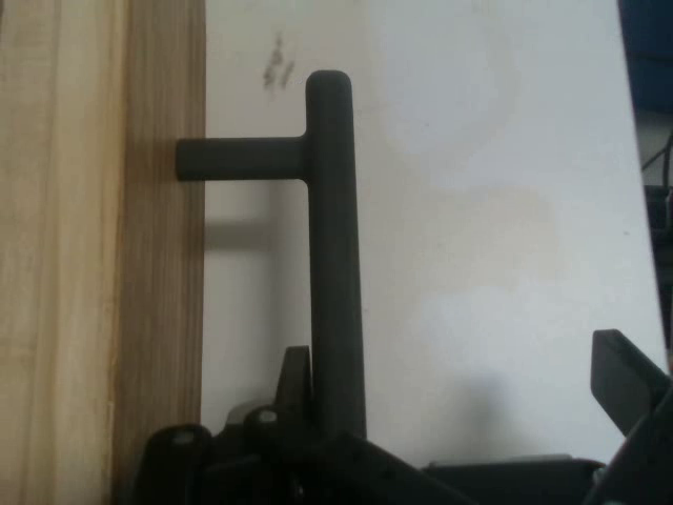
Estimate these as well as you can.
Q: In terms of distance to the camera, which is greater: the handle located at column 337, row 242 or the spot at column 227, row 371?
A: the spot at column 227, row 371
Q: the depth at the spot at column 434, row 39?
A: 29 centimetres
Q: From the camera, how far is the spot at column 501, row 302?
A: 26 centimetres
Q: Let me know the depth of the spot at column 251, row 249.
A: 26 centimetres
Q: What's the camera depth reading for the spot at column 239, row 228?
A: 26 centimetres
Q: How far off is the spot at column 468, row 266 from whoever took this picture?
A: 26 centimetres
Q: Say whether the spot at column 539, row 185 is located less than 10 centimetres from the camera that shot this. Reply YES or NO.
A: NO
